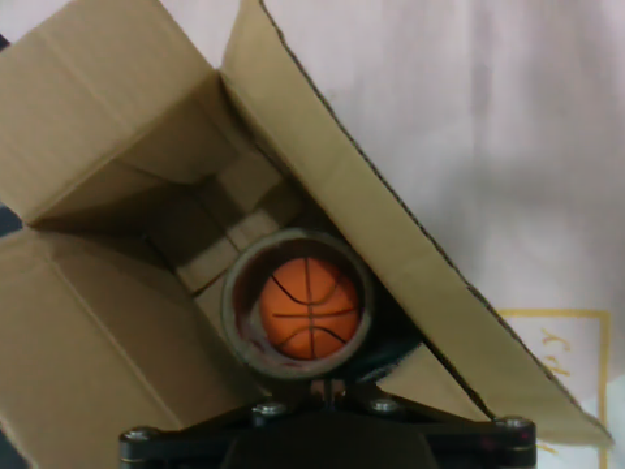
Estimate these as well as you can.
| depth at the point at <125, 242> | 339 mm. |
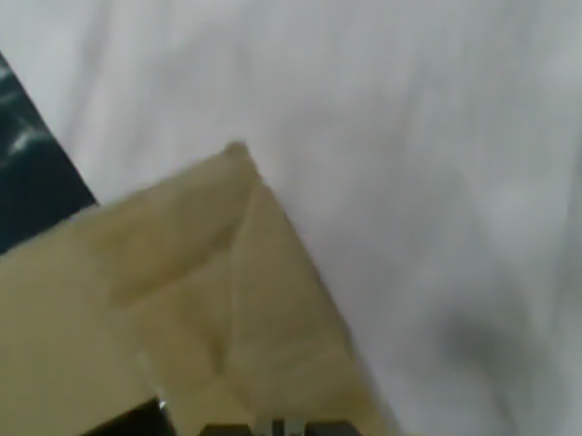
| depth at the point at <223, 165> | 258 mm. |
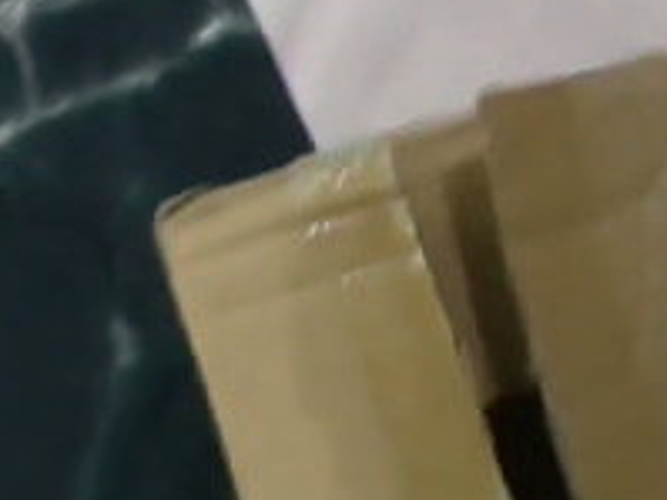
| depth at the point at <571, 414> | 272 mm. |
